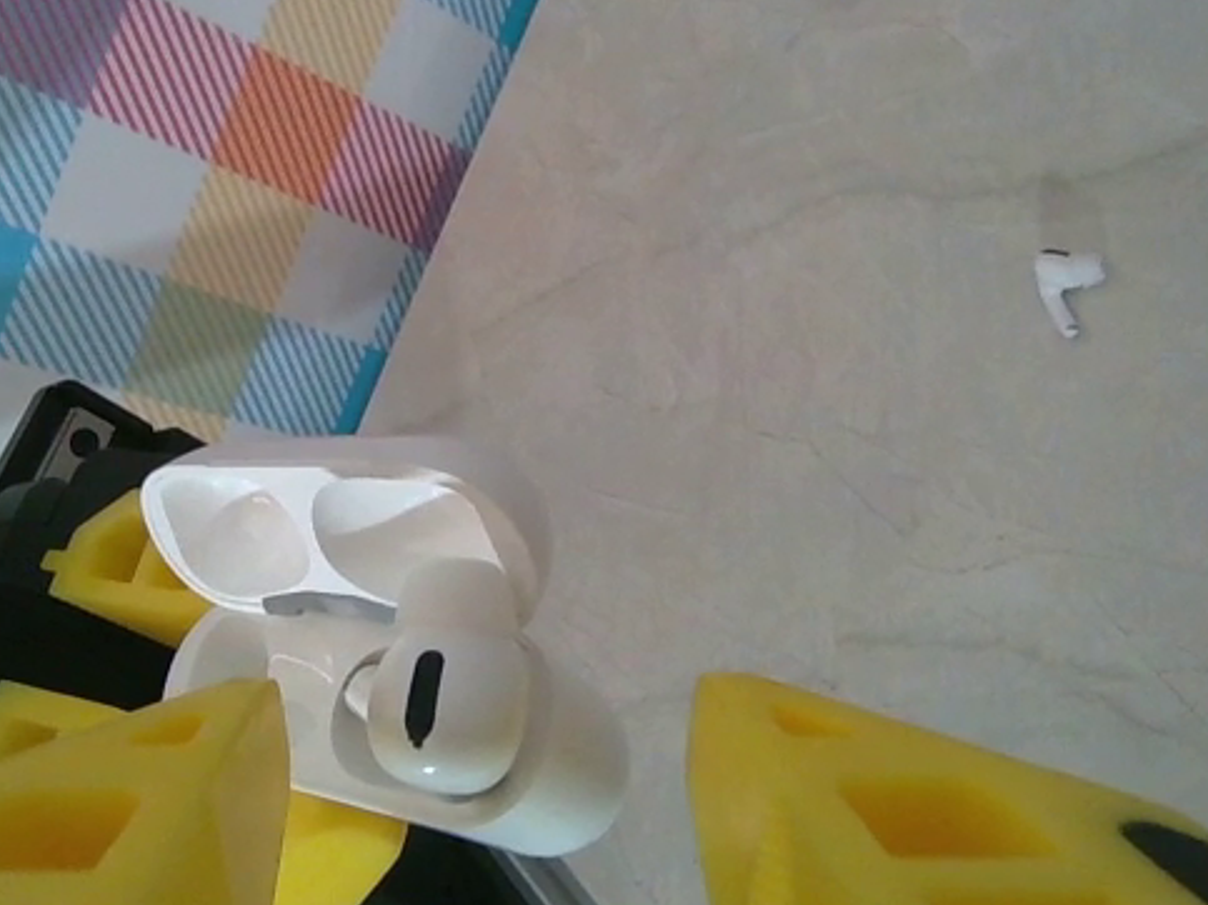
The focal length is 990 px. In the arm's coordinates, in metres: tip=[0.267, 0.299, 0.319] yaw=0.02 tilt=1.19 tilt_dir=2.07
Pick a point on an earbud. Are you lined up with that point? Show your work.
Earbud: at (436, 708)
Spot straight below the gripper: (484, 726)
Gap right in the picture ~ -0.002 m
Gap up in the picture ~ 0.001 m
Picture right, in the arm's axes = (cos(yaw), sin(yaw)) = (cos(0.02), sin(0.02)) = (1.000, 0.020)
Picture up, in the arm's axes = (-sin(yaw), cos(yaw)) = (-0.020, 1.000)
Move = gap right * picture right + gap up * picture up = -0.002 * (1.000, 0.020) + 0.001 * (-0.020, 1.000) = (-0.002, 0.001) m
Goal = tip + move = (0.267, 0.299) + (-0.002, 0.001) = (0.265, 0.300) m
Length of the move = sqrt((-0.002)**2 + 0.001**2) = 0.002 m
Lined up (within 0.02 m)? 0.002 < 0.02, so yes
